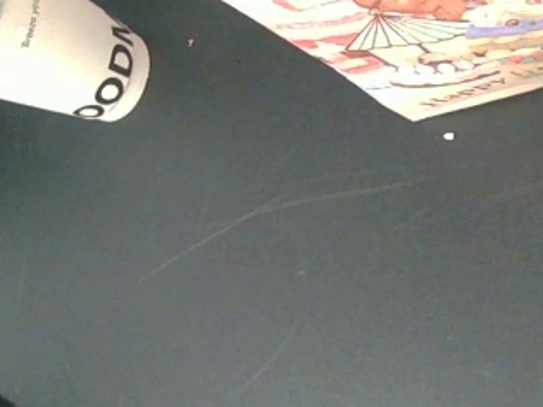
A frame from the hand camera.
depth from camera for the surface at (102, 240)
About 449 mm
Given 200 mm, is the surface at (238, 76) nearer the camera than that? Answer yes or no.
No
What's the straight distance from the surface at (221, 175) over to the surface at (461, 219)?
About 149 mm
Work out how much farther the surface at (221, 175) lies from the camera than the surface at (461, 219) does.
About 96 mm
